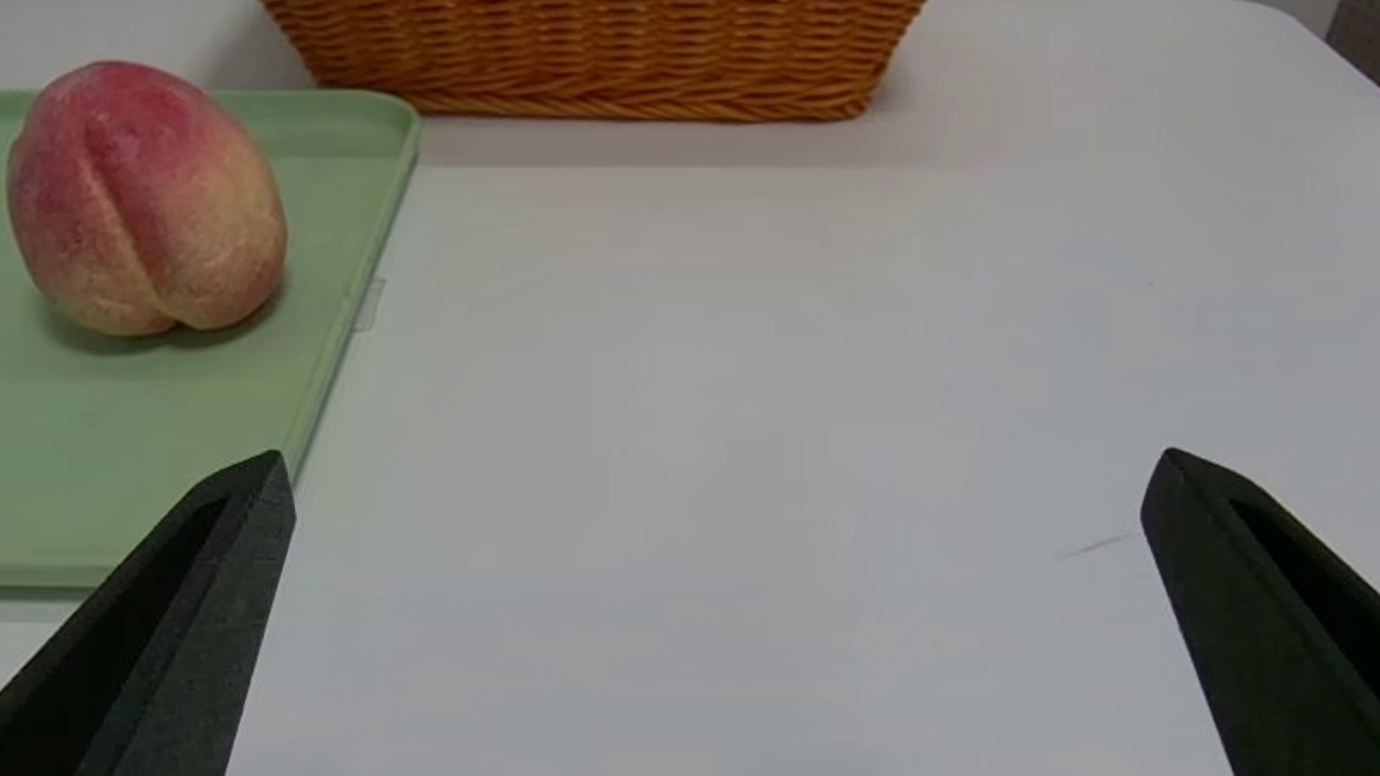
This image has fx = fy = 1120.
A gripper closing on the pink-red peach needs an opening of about 0.069 m.
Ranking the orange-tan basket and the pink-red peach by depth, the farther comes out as the orange-tan basket.
